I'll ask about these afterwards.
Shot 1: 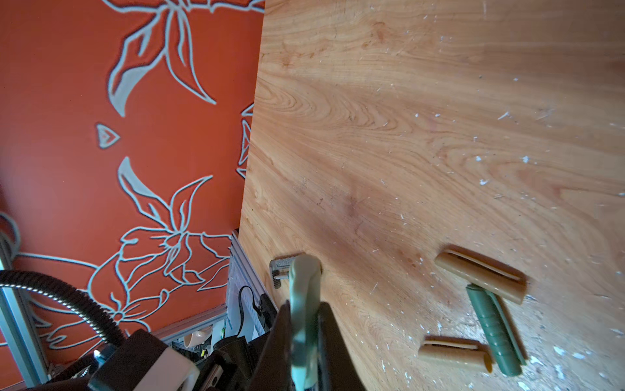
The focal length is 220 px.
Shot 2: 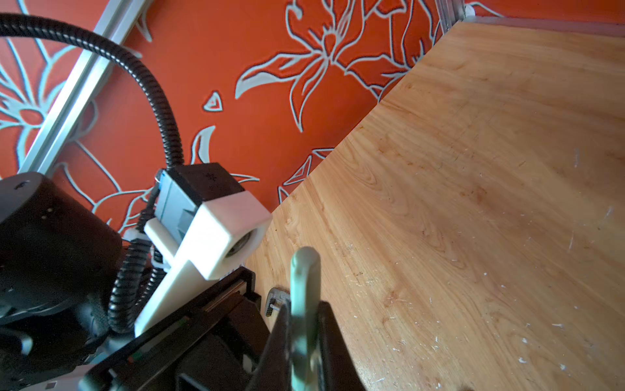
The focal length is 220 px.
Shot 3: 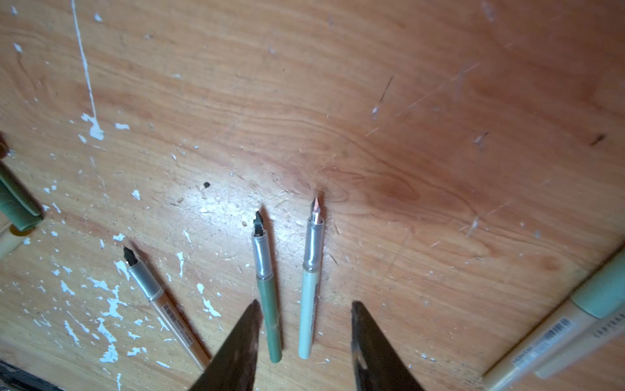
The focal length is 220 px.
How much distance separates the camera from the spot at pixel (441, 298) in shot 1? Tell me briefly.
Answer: 0.203 m.
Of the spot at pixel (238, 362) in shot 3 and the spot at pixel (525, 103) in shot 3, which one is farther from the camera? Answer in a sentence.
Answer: The spot at pixel (525, 103) in shot 3 is further away.
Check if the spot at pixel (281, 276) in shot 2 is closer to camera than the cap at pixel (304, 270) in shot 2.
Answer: No
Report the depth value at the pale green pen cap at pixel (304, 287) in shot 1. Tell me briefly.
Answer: Approximately 0.080 m.
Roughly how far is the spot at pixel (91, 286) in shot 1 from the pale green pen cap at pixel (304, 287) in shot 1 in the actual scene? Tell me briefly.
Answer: 0.649 m
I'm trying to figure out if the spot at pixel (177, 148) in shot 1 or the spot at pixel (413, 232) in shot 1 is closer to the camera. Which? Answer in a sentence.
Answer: I'd say the spot at pixel (413, 232) in shot 1.
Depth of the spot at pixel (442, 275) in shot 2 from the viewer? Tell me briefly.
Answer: Maybe 0.290 m.
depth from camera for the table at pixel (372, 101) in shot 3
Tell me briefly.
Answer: Roughly 0.108 m.
